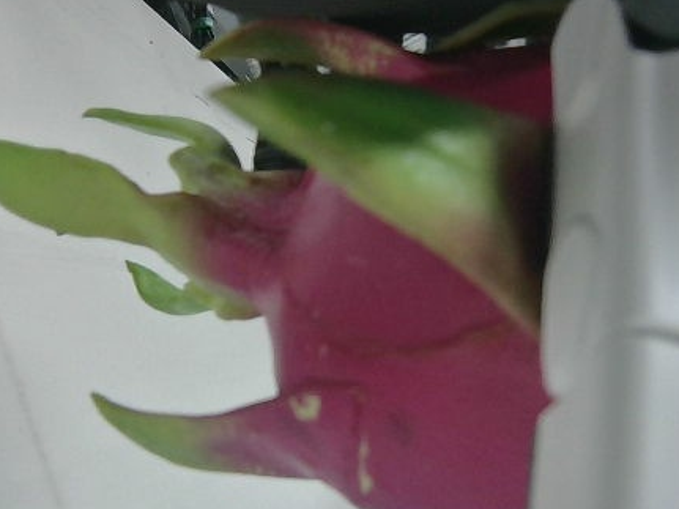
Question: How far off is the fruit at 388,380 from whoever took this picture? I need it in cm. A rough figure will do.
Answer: That's 10 centimeters.

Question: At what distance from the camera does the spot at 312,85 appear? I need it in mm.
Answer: About 92 millimeters from the camera.

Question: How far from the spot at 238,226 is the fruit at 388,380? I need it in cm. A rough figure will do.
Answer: They're about 4 centimeters apart.

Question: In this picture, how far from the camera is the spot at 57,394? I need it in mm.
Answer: It's about 371 millimeters away.

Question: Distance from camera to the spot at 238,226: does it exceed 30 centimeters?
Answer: No

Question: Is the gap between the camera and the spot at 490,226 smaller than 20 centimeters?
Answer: Yes

